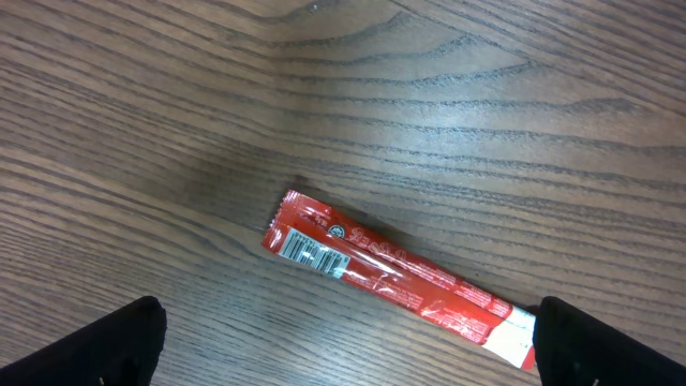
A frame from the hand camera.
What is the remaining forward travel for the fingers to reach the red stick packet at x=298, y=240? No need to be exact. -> About 71 mm
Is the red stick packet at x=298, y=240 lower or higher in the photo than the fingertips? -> Higher
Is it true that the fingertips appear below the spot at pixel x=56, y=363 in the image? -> No
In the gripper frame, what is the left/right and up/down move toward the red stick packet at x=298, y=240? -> 21 mm to the left and 22 mm down
